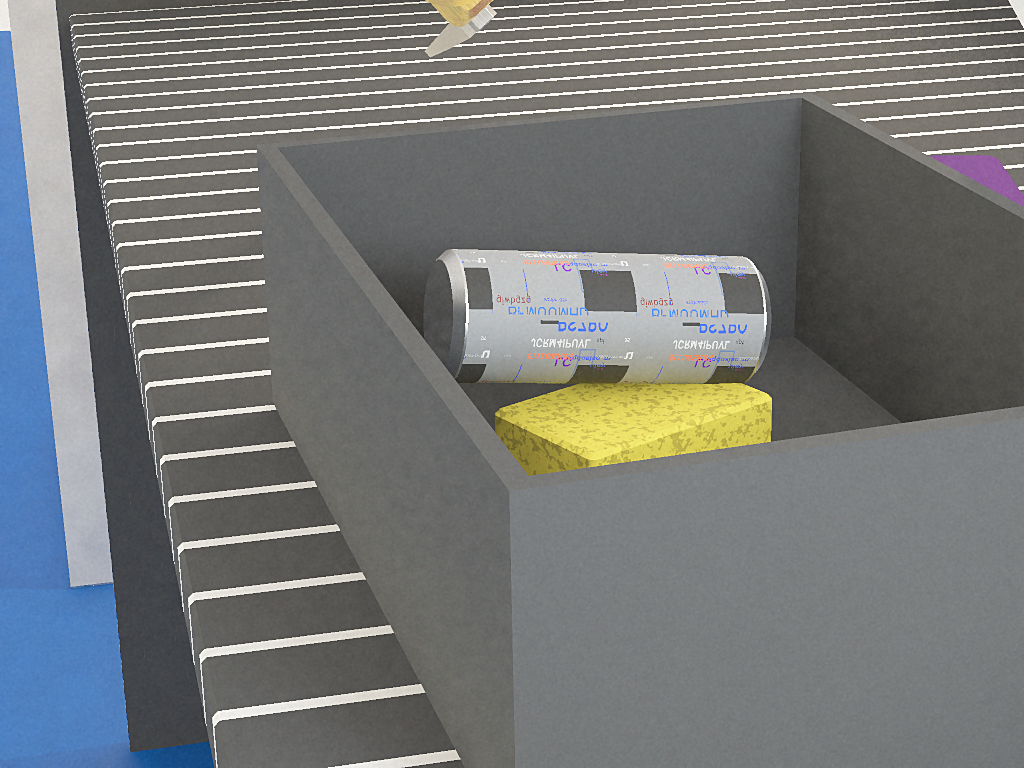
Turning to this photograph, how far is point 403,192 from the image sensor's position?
3.025 feet

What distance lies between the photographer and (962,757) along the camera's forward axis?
0.643 meters

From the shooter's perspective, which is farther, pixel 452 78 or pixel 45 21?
pixel 45 21

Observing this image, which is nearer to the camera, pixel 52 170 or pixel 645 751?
pixel 645 751

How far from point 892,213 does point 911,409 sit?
0.084 metres

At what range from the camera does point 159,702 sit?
2.022 meters

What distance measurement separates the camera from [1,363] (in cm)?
303.1

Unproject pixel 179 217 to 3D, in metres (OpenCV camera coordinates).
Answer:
(-0.193, -0.097, 1.218)

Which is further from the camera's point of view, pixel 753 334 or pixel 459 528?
pixel 753 334

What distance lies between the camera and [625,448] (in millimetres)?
807

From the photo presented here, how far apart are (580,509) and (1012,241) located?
292 mm

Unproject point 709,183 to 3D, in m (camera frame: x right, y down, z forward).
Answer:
(0.091, -0.092, 0.964)

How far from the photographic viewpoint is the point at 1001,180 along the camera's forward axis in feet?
4.121

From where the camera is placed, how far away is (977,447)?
60.4 cm

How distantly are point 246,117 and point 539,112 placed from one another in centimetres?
20.1

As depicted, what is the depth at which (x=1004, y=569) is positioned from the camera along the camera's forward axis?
0.622 m

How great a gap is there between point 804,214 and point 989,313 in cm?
17.4
